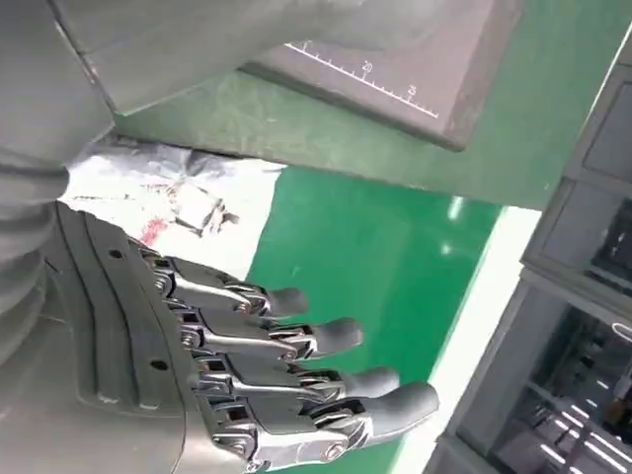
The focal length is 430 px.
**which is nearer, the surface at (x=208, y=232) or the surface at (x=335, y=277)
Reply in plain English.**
The surface at (x=208, y=232).

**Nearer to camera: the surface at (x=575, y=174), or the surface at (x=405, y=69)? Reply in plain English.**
The surface at (x=405, y=69) is in front.

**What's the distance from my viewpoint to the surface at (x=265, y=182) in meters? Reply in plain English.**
Its depth is about 0.316 m.

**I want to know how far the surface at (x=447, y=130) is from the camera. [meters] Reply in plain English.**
Roughly 0.331 m.

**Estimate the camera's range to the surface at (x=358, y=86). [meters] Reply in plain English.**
About 0.258 m.

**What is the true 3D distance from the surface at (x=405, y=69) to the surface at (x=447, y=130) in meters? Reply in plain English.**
It's about 0.076 m.

